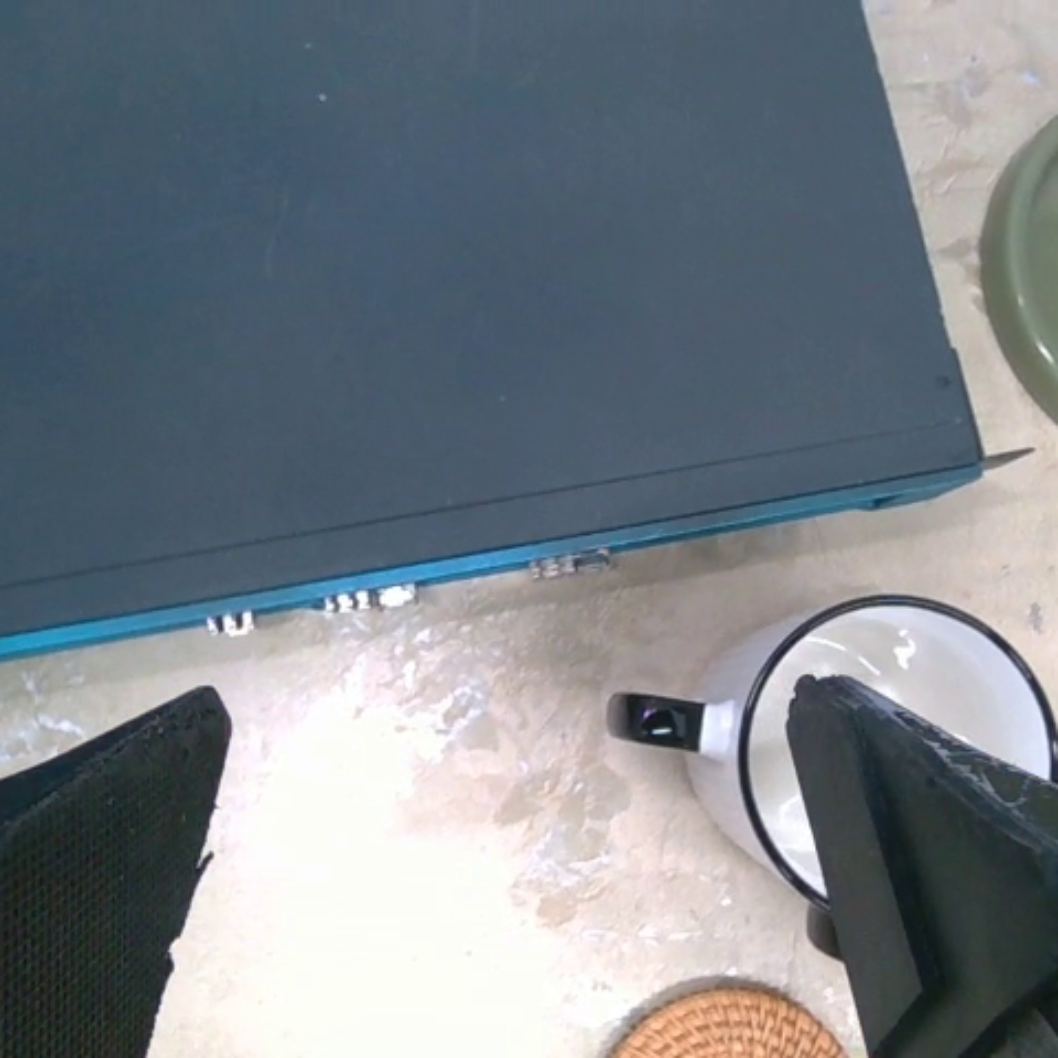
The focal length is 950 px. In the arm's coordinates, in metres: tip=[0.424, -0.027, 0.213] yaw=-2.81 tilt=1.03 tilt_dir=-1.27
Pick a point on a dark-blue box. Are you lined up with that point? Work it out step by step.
Dark-blue box: pixel (243, 287)
Going straight down, the gripper lands at: (515, 714)
Error right in the picture ≈ -0.092 m
Error up in the picture ≈ 0.136 m
Picture right, in the arm's axes = (cos(yaw), sin(yaw)) = (cos(-2.81), sin(-2.81)) = (-0.946, -0.326)
Picture up, in the arm's axes = (-sin(yaw), cos(yaw)) = (0.326, -0.946)
Move = error right × picture right + error up × picture up = -0.092 × (-0.946, -0.326) + 0.136 × (0.326, -0.946) = (0.131, -0.099) m
New position = tip + move = (0.424, -0.027) + (0.131, -0.099) = (0.555, -0.126) m
Distance to move = √(0.131² + (-0.099)²) = 0.164 m
Lined up (within 0.02 m)? 0.164 ≥ 0.02, so no
